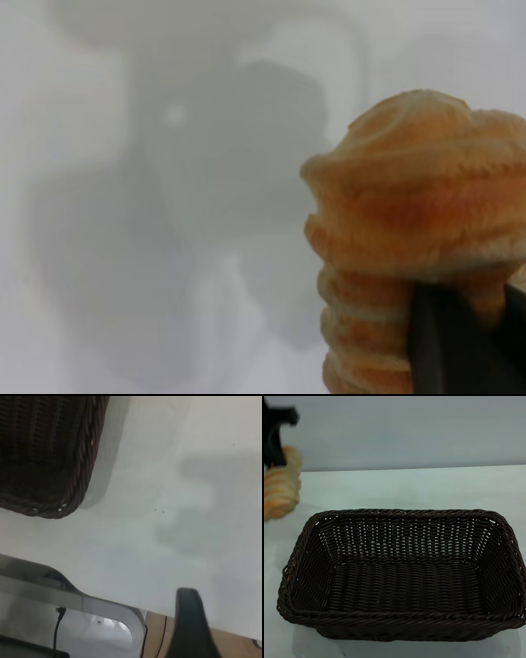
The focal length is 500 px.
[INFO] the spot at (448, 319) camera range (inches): 4.1
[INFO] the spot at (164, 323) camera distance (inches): 10.2
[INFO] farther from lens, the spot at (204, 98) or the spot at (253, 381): spot at (253, 381)
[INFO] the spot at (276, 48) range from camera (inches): 9.2
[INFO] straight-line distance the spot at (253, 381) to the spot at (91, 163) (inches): 5.7
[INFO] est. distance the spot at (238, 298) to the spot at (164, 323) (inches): 1.6
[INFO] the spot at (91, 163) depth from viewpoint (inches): 9.1
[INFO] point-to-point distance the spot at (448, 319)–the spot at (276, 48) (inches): 6.5
